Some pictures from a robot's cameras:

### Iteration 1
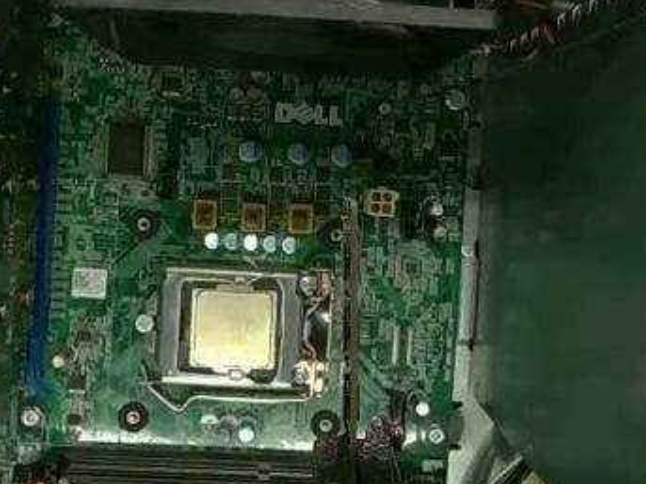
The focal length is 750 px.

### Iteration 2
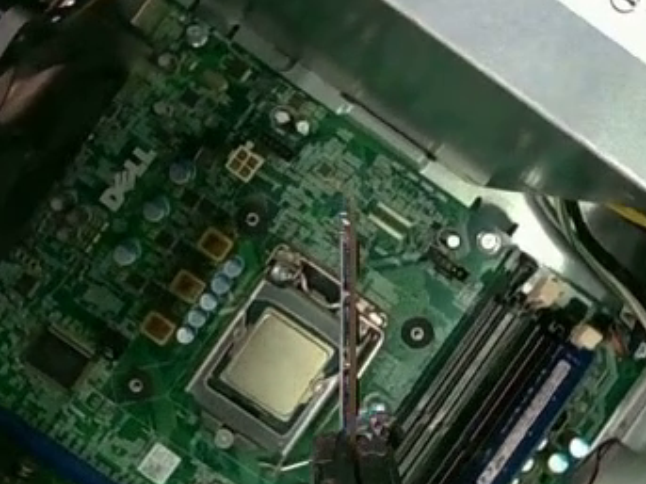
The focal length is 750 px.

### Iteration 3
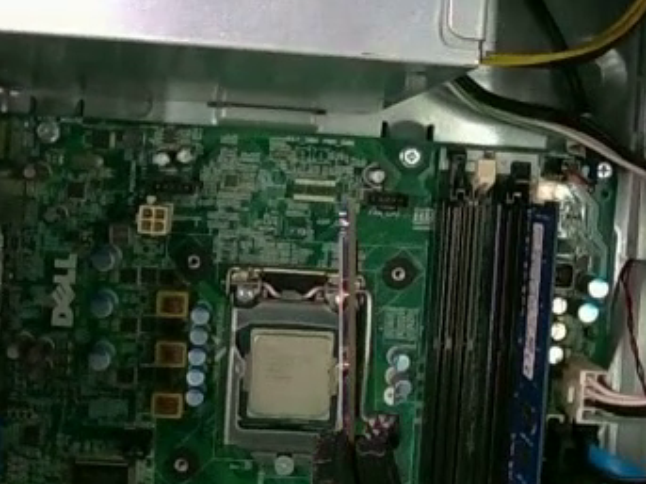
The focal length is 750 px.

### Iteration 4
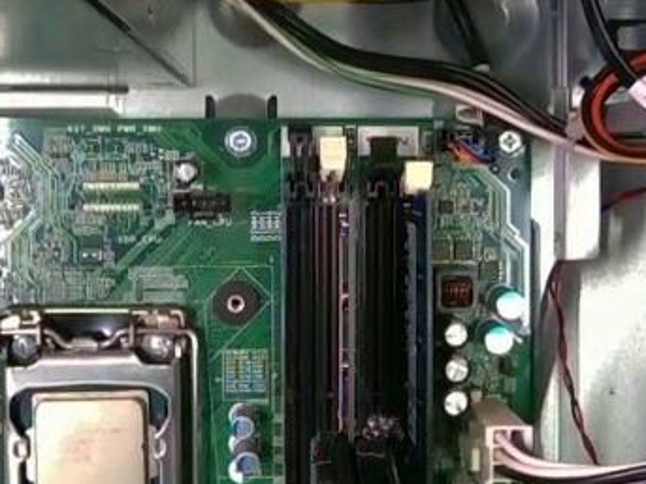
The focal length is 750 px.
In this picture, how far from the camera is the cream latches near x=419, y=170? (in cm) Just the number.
18.2
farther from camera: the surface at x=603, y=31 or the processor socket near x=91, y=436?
processor socket near x=91, y=436
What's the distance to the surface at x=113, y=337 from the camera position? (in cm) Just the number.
19.9
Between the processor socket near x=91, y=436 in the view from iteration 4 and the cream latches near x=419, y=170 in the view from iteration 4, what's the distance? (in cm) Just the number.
10.9
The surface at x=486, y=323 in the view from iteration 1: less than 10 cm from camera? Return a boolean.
false
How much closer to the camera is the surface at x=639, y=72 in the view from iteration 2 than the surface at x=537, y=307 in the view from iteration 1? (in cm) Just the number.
10.0
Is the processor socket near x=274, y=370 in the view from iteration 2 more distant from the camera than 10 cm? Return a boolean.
true
